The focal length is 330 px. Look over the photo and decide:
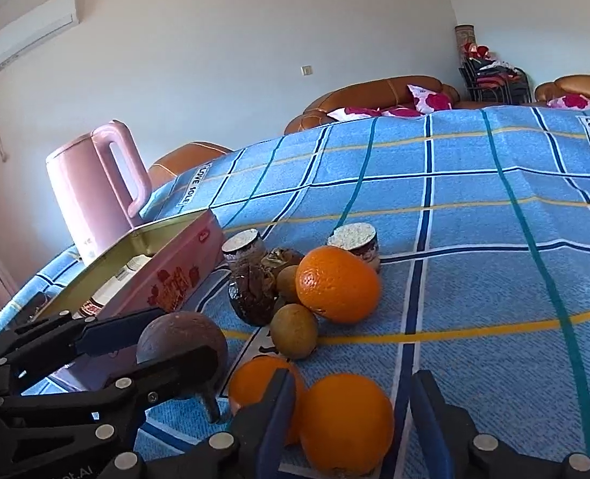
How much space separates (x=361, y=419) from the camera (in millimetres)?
91

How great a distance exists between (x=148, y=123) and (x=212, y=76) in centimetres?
60.4

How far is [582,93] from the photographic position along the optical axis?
2155 mm

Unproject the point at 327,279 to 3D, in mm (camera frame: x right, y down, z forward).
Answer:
(16, 20, 164)

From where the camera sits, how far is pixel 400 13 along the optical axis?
2.979 m

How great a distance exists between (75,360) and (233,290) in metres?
0.120

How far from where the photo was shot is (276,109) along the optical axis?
104.67 inches

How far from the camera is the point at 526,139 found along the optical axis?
12.25 inches

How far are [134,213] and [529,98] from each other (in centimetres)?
422.0

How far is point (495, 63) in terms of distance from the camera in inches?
115.91

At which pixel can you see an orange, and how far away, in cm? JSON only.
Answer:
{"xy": [347, 423], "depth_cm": 9.1}

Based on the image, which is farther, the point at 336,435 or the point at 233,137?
the point at 233,137

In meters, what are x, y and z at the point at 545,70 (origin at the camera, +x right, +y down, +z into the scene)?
(2.757, -2.183, 2.686)

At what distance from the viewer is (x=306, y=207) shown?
14.06 inches

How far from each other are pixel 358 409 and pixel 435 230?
0.180 m

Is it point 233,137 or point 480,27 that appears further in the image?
point 480,27

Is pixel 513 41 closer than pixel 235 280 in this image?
No

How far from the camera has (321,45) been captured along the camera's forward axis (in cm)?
269.6
